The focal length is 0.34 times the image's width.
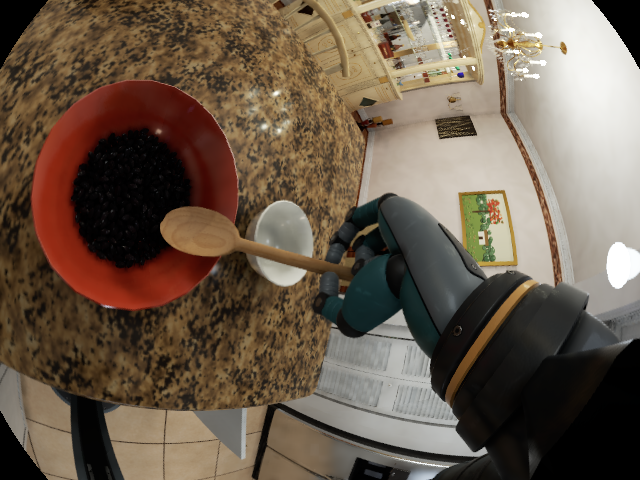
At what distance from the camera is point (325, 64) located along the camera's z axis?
206.4cm

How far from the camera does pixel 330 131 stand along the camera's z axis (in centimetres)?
56.7

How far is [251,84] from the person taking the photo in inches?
12.98

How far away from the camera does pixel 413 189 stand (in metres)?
2.548

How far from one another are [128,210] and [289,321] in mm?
342

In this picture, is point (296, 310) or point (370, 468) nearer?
point (296, 310)

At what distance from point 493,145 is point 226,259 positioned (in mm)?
3344

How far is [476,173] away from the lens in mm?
2131

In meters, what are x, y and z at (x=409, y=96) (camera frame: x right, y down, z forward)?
(1.354, -2.171, 2.618)

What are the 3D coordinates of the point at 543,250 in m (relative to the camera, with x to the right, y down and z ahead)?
(2.248, 0.106, 1.370)

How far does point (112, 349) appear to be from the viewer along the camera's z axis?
0.483 feet

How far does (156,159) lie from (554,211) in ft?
9.814

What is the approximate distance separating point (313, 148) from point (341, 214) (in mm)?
197

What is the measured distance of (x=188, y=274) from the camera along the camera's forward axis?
19.2 centimetres

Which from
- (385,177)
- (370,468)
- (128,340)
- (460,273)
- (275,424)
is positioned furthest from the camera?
(385,177)

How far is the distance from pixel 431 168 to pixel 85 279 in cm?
309.9

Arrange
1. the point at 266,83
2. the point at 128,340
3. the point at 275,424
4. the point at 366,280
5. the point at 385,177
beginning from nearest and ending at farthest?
the point at 366,280 → the point at 128,340 → the point at 266,83 → the point at 275,424 → the point at 385,177

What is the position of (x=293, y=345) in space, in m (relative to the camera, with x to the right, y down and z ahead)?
(-0.055, 0.219, 0.415)

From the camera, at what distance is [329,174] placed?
55.3 centimetres

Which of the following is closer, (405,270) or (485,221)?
(405,270)

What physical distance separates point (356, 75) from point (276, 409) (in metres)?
3.558

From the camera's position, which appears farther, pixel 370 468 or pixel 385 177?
pixel 385 177

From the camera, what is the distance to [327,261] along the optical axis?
0.591 feet
